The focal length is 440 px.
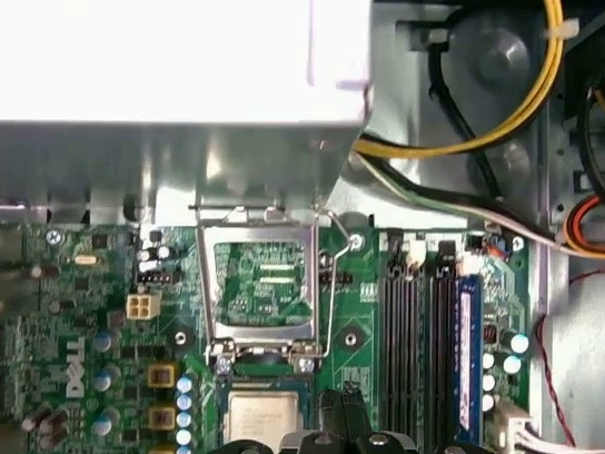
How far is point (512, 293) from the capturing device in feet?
0.640

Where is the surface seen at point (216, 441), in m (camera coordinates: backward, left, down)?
(-0.191, 0.038, 0.094)

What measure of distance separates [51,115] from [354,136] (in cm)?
3.9

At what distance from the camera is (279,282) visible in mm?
197

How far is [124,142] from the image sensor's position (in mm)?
70

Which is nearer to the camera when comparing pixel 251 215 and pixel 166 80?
pixel 166 80

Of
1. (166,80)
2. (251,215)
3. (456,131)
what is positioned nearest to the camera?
(166,80)

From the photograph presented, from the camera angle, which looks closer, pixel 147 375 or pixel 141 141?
pixel 141 141

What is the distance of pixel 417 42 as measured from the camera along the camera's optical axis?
0.210 meters

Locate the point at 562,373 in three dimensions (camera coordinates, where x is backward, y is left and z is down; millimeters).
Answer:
(-208, -127, 72)

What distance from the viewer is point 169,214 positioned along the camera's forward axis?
203 millimetres

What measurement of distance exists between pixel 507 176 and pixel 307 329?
120mm

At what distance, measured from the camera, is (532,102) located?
142 mm

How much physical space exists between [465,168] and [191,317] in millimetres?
144

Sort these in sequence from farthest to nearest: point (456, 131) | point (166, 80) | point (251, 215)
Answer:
point (456, 131) → point (251, 215) → point (166, 80)

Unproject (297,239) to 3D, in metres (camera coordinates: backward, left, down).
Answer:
(-0.173, 0.002, 0.005)

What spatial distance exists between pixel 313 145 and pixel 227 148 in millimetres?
14

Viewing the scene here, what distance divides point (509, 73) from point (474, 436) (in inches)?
6.50

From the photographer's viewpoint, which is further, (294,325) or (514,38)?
(514,38)

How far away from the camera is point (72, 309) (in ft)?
0.646

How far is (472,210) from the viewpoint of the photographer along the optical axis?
0.192 metres

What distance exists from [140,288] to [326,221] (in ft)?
0.285

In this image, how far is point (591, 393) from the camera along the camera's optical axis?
208 millimetres
